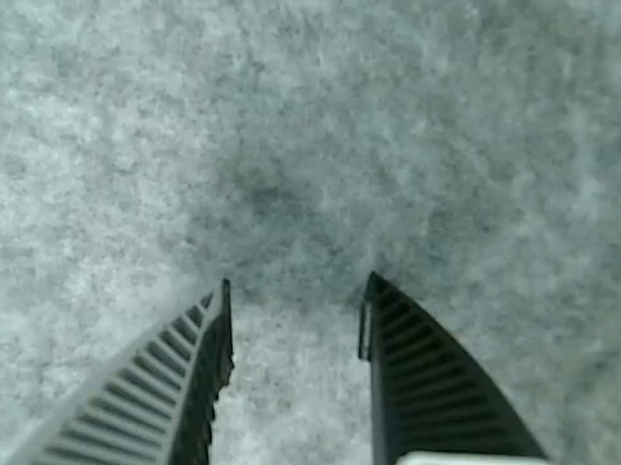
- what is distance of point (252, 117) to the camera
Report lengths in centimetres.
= 11.1
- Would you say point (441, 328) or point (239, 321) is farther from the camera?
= point (239, 321)
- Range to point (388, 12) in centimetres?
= 10.7
